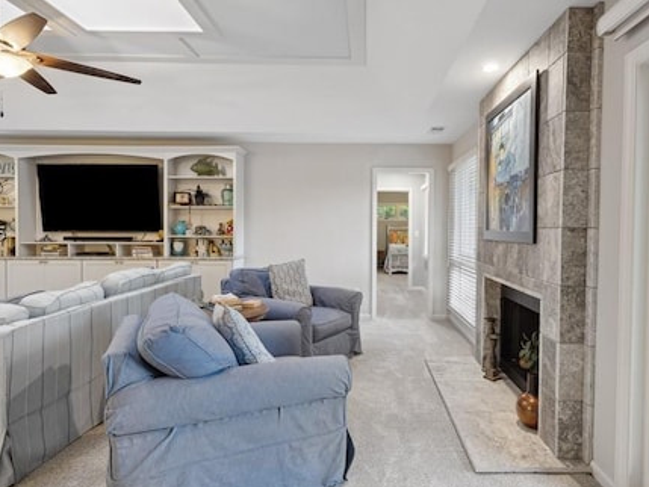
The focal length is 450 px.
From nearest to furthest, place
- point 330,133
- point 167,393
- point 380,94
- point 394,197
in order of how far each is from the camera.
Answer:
1. point 167,393
2. point 380,94
3. point 330,133
4. point 394,197

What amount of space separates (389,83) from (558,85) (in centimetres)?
183

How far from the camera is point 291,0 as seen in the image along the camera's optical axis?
282 centimetres

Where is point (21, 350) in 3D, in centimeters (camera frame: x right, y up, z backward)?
(-143, -51, -236)

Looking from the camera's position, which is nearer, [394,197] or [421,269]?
[421,269]

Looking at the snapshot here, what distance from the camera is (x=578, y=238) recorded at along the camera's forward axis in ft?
7.14

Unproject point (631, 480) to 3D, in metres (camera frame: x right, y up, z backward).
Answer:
(1.36, -1.05, -1.89)

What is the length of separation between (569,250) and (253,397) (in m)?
1.68

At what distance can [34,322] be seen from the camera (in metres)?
2.46

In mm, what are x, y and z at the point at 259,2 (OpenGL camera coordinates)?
(-390, 1499, -2859)

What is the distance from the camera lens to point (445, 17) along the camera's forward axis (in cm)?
249

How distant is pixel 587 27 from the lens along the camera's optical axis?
2.14 m

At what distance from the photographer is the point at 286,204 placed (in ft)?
20.5

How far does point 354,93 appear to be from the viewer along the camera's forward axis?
4.29m

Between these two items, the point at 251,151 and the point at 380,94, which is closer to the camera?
the point at 380,94

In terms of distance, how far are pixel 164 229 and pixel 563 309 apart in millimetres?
5080

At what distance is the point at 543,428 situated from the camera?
8.10ft

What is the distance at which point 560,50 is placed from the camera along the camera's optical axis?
2.24 metres

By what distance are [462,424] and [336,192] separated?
3921mm

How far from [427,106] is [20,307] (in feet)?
11.4

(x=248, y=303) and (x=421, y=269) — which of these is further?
(x=421, y=269)

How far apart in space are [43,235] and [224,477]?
18.2 ft

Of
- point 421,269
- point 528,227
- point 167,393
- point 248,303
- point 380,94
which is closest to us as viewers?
point 167,393
